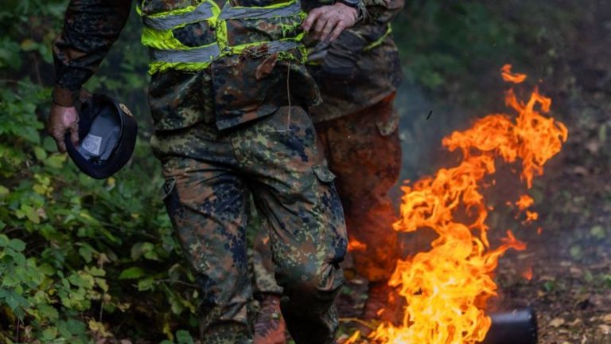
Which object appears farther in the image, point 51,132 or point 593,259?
point 593,259

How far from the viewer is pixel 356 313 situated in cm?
1267

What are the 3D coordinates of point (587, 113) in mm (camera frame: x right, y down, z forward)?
(3394, -704, 22250)

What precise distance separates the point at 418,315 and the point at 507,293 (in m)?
2.82

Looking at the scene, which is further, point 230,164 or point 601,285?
point 601,285

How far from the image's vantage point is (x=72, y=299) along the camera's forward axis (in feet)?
32.8

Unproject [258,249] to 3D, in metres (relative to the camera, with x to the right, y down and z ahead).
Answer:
(-0.29, 0.48, 11.41)

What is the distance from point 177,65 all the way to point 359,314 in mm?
4720

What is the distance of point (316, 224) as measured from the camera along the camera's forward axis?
817 cm

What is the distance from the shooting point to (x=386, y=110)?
39.5ft

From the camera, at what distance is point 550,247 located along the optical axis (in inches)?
612

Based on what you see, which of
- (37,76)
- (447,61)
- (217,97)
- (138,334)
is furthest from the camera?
(447,61)

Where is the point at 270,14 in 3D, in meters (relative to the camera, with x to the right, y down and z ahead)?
(-0.16, -0.70, 8.22)

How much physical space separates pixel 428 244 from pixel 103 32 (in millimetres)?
6580

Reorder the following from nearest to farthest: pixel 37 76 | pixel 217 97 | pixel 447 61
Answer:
pixel 217 97, pixel 37 76, pixel 447 61

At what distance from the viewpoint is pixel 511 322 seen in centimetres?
1022

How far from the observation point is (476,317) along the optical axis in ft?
33.1

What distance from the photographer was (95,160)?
28.7 ft

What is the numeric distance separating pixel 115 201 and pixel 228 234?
3694 mm

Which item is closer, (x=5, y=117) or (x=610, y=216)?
(x=5, y=117)

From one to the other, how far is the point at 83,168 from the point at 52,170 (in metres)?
3.40

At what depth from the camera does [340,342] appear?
36.7 ft

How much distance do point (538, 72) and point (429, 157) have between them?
3682mm
